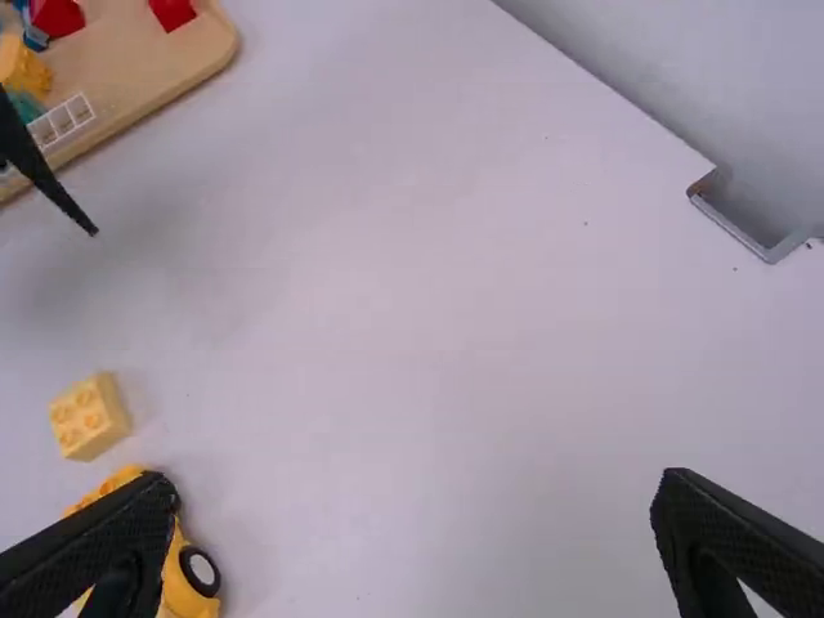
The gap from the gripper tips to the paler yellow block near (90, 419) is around 27 centimeters.
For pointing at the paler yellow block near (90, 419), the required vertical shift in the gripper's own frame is down.
